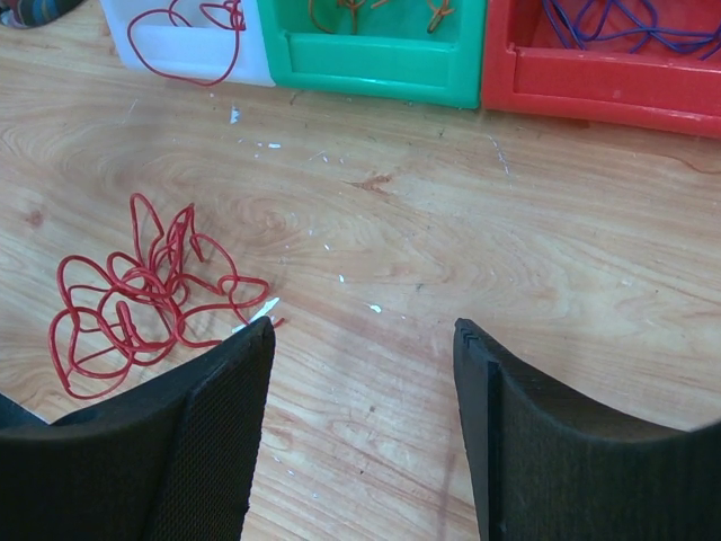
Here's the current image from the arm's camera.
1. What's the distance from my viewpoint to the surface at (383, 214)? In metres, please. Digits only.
0.266
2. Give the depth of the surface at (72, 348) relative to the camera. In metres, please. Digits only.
0.320
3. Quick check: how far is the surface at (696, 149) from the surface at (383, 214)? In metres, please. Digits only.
0.155
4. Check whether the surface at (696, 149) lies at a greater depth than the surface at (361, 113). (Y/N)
N
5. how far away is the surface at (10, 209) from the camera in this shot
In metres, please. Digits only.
0.378
